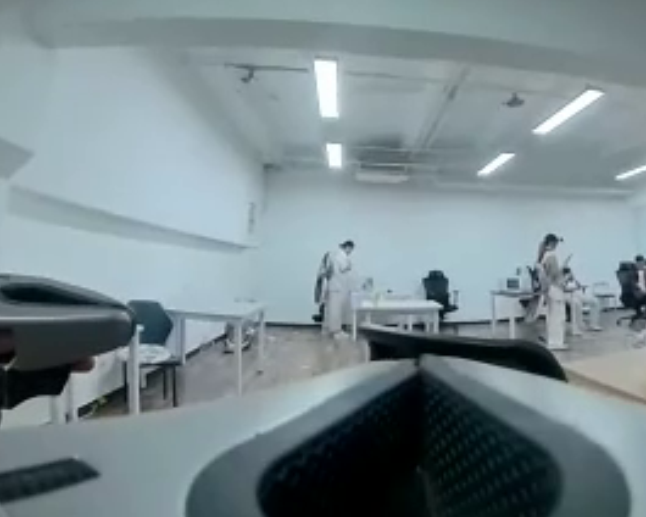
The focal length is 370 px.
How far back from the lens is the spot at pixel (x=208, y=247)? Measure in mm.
I'd say 4990 millimetres.
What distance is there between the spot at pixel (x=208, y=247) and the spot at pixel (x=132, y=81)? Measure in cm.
Roughly 251.6 centimetres.
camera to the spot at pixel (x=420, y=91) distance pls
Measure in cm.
Maybe 401.3 centimetres.
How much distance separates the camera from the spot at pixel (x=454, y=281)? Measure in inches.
The camera is 244.0 inches from the spot at pixel (x=454, y=281).
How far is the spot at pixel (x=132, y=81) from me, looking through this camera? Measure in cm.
Roughly 280.6 centimetres from the viewpoint.
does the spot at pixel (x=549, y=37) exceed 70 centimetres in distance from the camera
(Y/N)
Y
